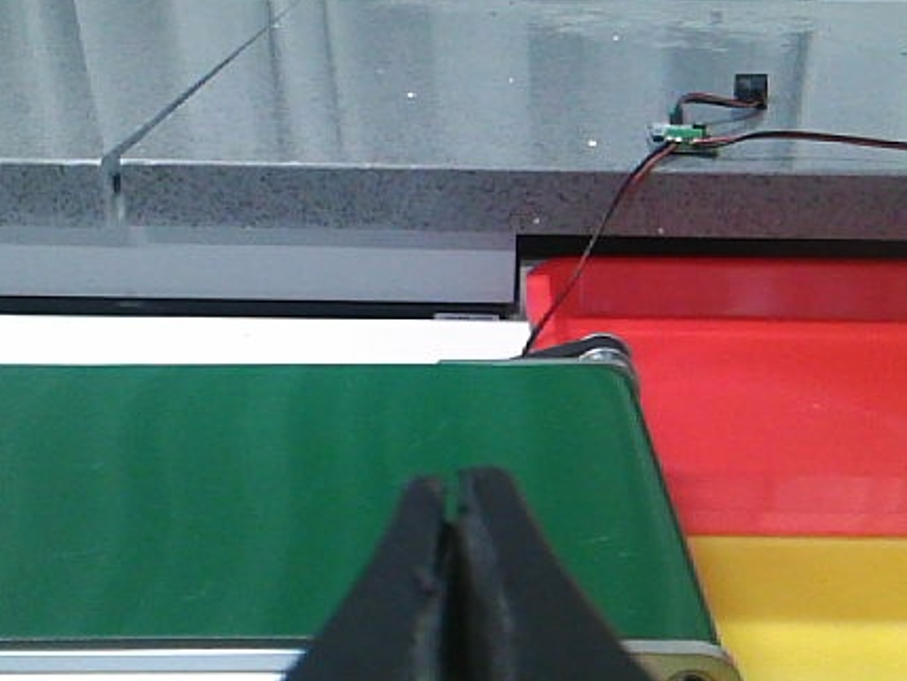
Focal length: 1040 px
Q1. The red tray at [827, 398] sits on which side of the fingers, left or right?
A1. Right.

Q2. How far to go forward till I'm level with the red tray?
A2. 0.368 metres.

